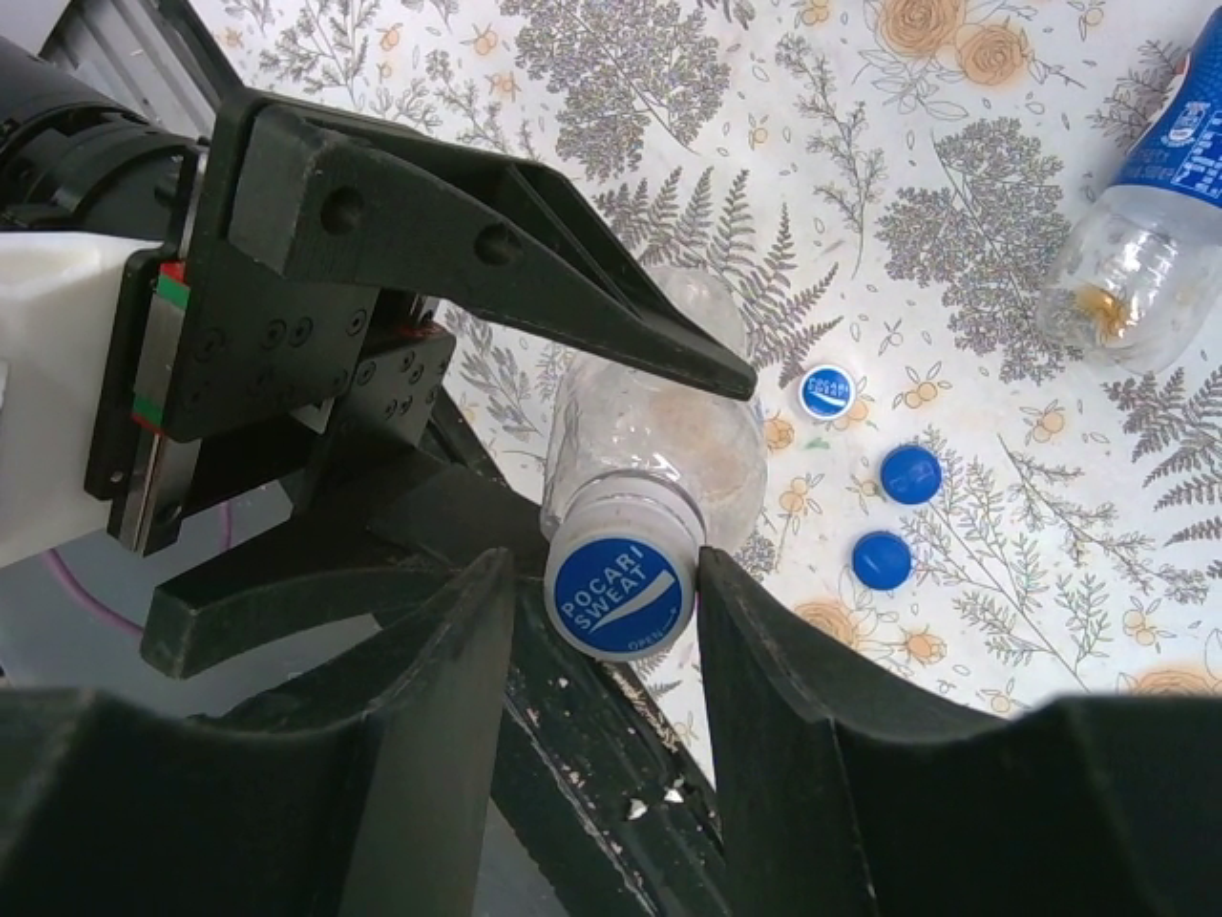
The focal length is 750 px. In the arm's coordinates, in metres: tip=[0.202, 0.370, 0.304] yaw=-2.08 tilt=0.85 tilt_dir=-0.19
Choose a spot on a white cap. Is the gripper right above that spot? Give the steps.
White cap: pixel (625, 545)
Where the gripper would land: (604, 563)
Offset right in the image ≈ 0.006 m
Offset up in the image ≈ 0.005 m
Image right, in the arm's axes = (cos(yaw), sin(yaw)) = (cos(-2.08), sin(-2.08)) = (-0.487, -0.873)
Image up, in the arm's axes = (-sin(yaw), cos(yaw)) = (0.873, -0.487)
Move = offset right * image right + offset up * image up = 0.006 * (-0.487, -0.873) + 0.005 * (0.873, -0.487) = (0.001, -0.008) m
Goal = tip + move = (0.202, 0.370) + (0.001, -0.008) = (0.203, 0.362) m
Length of the move = sqrt(0.001^2 + (-0.008)^2) = 0.008 m
Lined up (within 0.02 m)? 0.008 < 0.02, so yes
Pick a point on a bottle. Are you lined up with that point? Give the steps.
Bottle: pixel (655, 476)
Where the gripper would land: (604, 563)
Offset right in the image ≈ 0.006 m
Offset up in the image ≈ 0.016 m
Image right, in the arm's axes = (cos(yaw), sin(yaw)) = (cos(-2.08), sin(-2.08)) = (-0.487, -0.873)
Image up, in the arm's axes = (-sin(yaw), cos(yaw)) = (0.873, -0.487)
Move = offset right * image right + offset up * image up = 0.006 * (-0.487, -0.873) + 0.016 * (0.873, -0.487) = (0.011, -0.013) m
Goal = tip + move = (0.202, 0.370) + (0.011, -0.013) = (0.213, 0.357) m
Length of the move = sqrt(0.011^2 + (-0.013)^2) = 0.017 m
Lined up (within 0.02 m)? 0.017 < 0.02, so yes
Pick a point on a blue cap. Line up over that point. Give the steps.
Blue cap: pixel (881, 553)
Where the gripper would land: (604, 563)
Offset right in the image ≈ 0.050 m
Offset up in the image ≈ -0.045 m
Image right, in the arm's axes = (cos(yaw), sin(yaw)) = (cos(-2.08), sin(-2.08)) = (-0.487, -0.873)
Image up, in the arm's axes = (-sin(yaw), cos(yaw)) = (0.873, -0.487)
Move = offset right * image right + offset up * image up = 0.050 * (-0.487, -0.873) + (-0.045) * (0.873, -0.487) = (-0.064, -0.022) m
Goal = tip + move = (0.202, 0.370) + (-0.064, -0.022) = (0.138, 0.348) m
Length of the move = sqrt((-0.064)^2 + (-0.022)^2) = 0.068 m
Lined up to begin with (within 0.02 m)? 0.068 >= 0.02, so no
